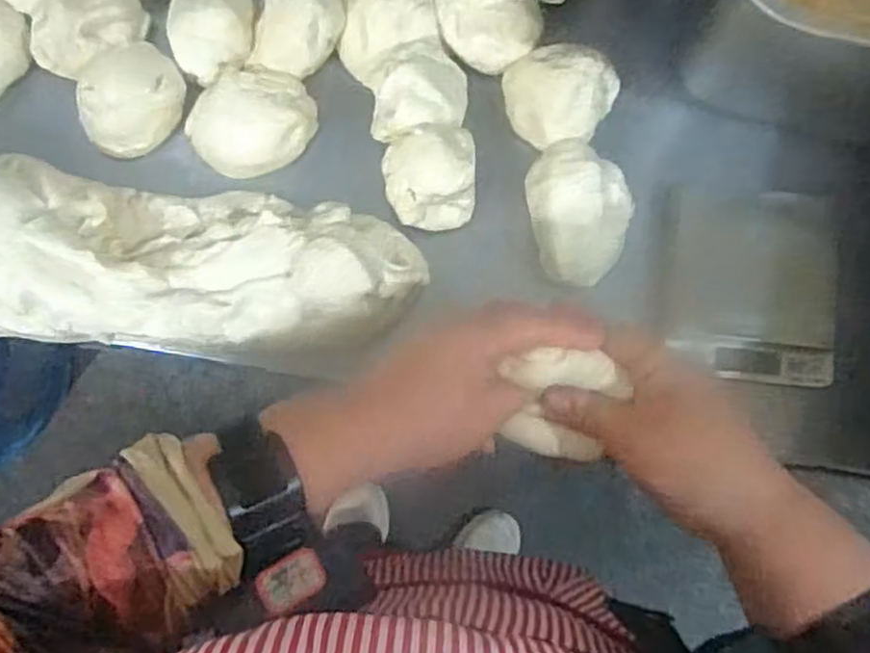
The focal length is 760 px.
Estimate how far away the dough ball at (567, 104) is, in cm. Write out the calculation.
Edges: (500, 86), (620, 86)
Physical size ≈ 7.9 cm
Apparent size = 620 - 500 = 120 px
Distance = focal length * physical size / apparent size = 760 * 7.9 / 120 = 50.0 cm
